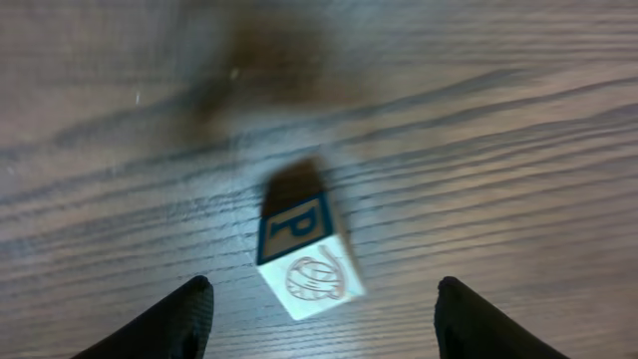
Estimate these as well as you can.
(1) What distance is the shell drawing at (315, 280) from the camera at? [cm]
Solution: 10.9cm
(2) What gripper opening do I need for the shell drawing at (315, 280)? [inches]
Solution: 0.8in
